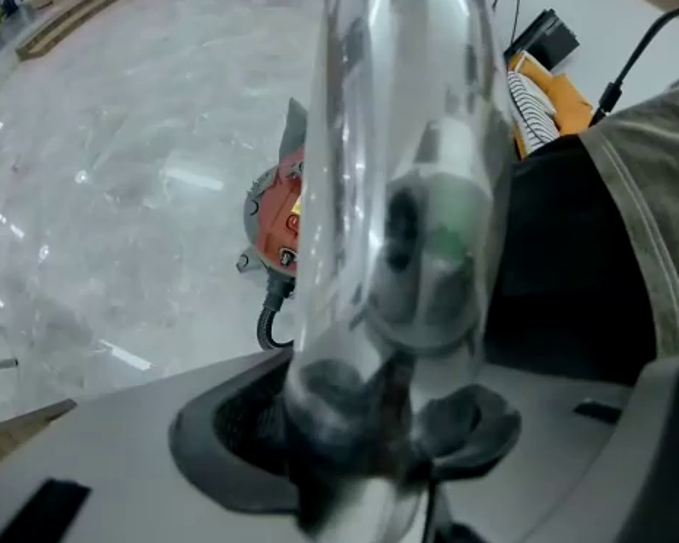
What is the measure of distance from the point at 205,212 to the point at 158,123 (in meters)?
0.59

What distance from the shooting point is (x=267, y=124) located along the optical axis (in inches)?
35.03

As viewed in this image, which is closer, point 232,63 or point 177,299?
point 177,299

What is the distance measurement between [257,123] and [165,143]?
1.458 ft

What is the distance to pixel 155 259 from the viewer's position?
68.8cm

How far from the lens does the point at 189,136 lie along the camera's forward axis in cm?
78.0

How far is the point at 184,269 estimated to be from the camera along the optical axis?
716 mm

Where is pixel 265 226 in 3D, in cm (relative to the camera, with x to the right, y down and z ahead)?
(-15.4, -9.0, 43.4)

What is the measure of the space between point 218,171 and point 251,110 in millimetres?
396

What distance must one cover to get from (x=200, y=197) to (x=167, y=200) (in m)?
0.14

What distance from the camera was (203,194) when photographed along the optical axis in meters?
0.77

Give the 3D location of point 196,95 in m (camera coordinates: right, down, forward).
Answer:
(-0.754, -0.893, 0.812)

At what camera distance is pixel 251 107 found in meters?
0.88

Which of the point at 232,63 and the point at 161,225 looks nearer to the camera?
the point at 161,225

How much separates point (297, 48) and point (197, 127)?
0.93 m

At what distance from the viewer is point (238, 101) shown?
86.9 centimetres

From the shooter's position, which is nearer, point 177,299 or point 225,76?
point 177,299

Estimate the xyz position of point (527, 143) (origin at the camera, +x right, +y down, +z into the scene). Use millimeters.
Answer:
(1271, -818, 1054)

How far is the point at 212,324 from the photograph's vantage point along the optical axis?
0.72 m

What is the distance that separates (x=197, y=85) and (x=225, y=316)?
47.71 inches

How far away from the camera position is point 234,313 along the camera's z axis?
29.28 inches
